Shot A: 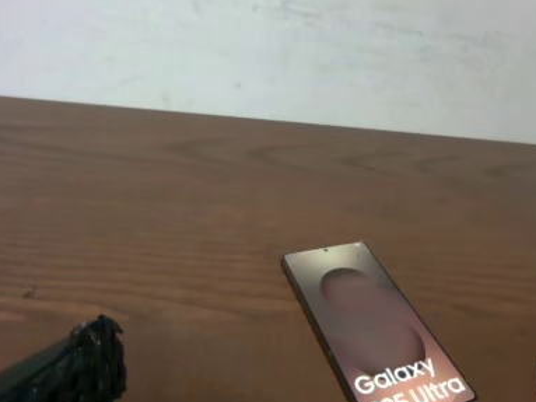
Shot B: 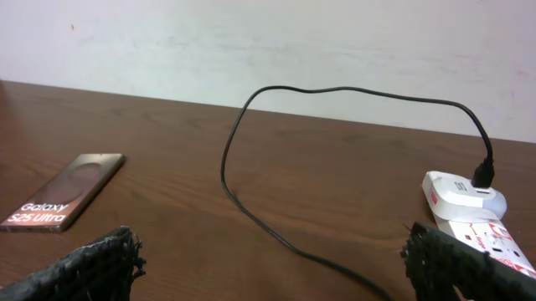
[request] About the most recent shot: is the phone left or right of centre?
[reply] Left
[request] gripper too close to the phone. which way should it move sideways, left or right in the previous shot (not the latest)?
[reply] Left
